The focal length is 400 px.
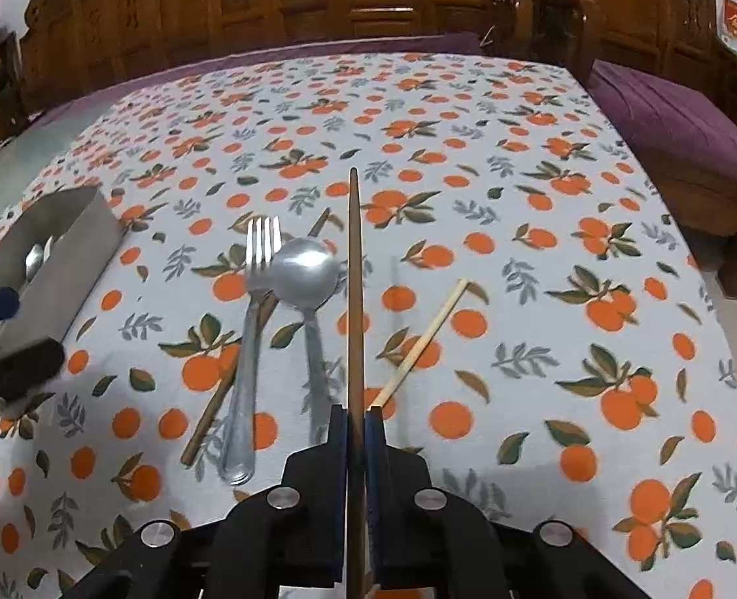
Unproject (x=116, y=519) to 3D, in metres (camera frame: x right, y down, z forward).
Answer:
(-0.137, 0.118, 0.163)

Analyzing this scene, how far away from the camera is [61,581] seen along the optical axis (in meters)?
0.134

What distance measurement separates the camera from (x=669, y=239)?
0.268m

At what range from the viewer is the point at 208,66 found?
1.069m

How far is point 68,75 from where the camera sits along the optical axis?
1225 mm

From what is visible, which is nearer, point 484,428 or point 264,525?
point 264,525

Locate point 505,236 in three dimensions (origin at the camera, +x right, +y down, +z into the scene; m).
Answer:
(0.099, -0.046, 0.277)

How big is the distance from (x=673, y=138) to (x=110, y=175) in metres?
0.972

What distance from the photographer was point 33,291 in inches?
8.44

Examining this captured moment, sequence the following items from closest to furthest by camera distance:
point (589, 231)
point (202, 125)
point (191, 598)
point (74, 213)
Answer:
point (191, 598), point (589, 231), point (74, 213), point (202, 125)

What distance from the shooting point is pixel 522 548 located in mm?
66

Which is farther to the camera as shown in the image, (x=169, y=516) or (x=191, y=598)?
(x=169, y=516)

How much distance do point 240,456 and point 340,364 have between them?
7.4 cm

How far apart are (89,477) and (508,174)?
1.269ft

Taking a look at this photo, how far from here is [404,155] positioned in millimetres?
355

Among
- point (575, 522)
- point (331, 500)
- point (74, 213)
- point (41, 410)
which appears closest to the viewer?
point (331, 500)

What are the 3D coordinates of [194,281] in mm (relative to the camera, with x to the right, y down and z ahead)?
(-125, -14, 271)

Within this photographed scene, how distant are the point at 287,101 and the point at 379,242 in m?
0.313

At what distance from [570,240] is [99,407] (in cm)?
34.6

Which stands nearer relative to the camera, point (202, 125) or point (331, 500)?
point (331, 500)

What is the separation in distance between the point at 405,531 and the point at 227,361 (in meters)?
0.180

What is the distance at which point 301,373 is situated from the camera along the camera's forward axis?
0.713 feet

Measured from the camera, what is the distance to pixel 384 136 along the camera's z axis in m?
0.383
